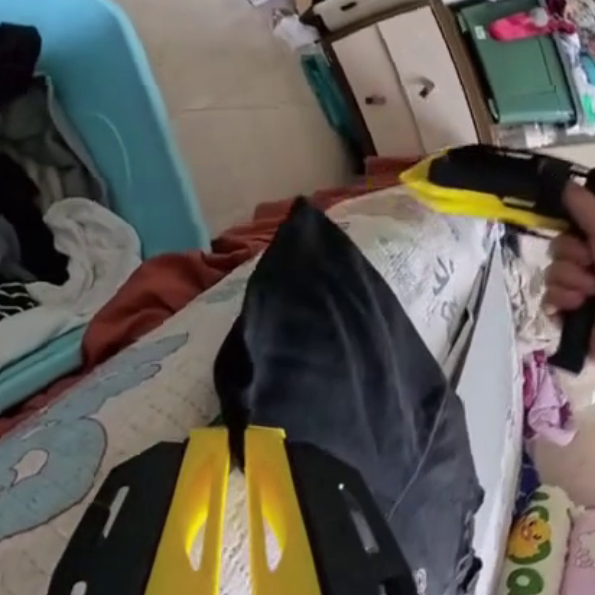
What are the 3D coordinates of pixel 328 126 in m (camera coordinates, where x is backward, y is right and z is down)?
(-1.827, 0.153, -0.780)

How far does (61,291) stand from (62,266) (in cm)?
4.9

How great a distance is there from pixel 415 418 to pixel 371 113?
5.491 feet

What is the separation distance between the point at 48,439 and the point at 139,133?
1.644ft

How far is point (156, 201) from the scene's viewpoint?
0.586 meters

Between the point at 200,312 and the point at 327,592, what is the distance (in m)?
0.297

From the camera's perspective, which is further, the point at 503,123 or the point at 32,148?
the point at 503,123

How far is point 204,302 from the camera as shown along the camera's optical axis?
1.211 feet

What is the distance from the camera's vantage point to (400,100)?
169.6 cm

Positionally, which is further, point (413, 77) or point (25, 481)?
point (413, 77)

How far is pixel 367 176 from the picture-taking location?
1.753 meters

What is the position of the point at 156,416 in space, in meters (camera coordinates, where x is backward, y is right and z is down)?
(-0.215, -0.080, 0.066)

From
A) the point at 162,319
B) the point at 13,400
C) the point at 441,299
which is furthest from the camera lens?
the point at 441,299

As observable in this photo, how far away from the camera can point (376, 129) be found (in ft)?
5.934

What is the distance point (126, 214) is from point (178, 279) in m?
0.210

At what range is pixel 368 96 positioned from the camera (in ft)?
5.740

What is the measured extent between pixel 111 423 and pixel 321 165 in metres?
1.640

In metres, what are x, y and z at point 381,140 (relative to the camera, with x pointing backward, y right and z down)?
(-1.825, 0.385, -0.718)

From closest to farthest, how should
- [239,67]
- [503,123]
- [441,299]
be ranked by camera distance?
[441,299], [239,67], [503,123]

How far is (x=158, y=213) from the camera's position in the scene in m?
0.592

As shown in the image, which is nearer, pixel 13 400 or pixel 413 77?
pixel 13 400

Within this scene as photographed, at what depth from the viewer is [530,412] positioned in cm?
213.7

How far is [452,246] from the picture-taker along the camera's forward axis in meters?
0.802
